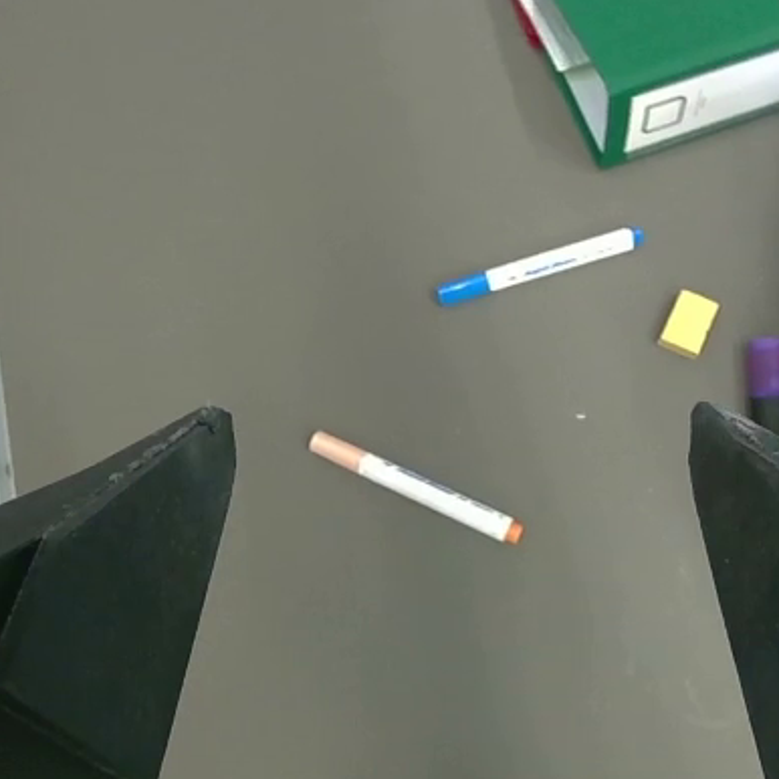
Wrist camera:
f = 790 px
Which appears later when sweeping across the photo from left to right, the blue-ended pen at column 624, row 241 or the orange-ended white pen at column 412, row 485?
the blue-ended pen

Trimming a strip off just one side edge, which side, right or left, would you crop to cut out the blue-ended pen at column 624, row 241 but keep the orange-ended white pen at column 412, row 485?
right

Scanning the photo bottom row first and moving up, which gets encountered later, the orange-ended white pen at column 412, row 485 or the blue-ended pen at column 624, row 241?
the blue-ended pen

